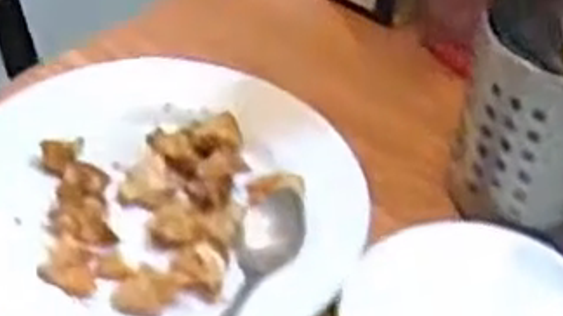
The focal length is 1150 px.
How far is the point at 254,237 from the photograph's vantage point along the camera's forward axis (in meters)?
0.673

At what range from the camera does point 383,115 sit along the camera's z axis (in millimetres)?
874

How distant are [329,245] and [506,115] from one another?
125 millimetres

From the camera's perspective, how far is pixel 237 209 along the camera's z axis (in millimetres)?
688

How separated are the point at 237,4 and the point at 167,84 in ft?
0.486

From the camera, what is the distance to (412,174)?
2.869ft

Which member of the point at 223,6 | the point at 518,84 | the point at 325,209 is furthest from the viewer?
the point at 223,6

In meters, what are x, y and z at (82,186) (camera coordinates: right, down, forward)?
(-0.118, 0.017, 0.686)

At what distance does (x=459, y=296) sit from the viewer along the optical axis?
2.018 ft

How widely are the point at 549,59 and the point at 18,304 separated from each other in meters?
0.348

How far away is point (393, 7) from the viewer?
33.32 inches

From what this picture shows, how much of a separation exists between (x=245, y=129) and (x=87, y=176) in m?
0.108

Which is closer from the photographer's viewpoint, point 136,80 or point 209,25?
point 136,80

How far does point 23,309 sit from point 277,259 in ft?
0.470

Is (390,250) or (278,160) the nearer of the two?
(390,250)

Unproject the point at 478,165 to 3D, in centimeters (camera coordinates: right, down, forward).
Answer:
(11.6, 0.5, 67.4)

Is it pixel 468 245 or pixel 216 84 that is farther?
pixel 216 84

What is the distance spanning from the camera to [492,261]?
2.054ft

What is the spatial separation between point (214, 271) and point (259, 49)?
0.276 m

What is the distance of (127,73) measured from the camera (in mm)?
743

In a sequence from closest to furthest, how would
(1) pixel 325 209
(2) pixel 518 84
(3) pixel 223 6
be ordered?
(2) pixel 518 84 < (1) pixel 325 209 < (3) pixel 223 6

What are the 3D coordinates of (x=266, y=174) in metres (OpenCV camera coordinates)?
(-0.009, 0.010, 0.706)

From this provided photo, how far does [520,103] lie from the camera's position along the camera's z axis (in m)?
0.633
